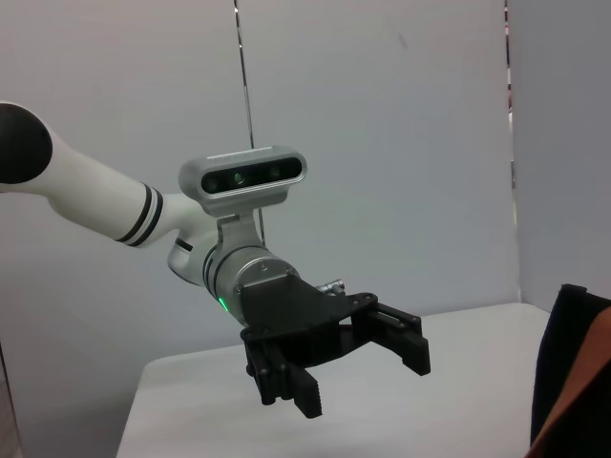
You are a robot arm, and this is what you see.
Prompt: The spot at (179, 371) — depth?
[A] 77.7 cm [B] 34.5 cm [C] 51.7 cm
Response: A

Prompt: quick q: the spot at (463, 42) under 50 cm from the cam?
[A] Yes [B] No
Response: B

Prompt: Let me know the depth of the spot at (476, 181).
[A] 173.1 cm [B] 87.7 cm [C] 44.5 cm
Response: B

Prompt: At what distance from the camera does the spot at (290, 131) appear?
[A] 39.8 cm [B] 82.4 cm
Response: B

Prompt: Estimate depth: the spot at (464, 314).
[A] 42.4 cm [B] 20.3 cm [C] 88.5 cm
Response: C

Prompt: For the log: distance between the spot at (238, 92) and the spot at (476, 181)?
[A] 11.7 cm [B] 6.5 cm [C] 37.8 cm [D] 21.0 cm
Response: C

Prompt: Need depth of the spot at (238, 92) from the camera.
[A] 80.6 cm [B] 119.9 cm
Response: A

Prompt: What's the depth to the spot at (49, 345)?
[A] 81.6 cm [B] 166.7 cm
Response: A

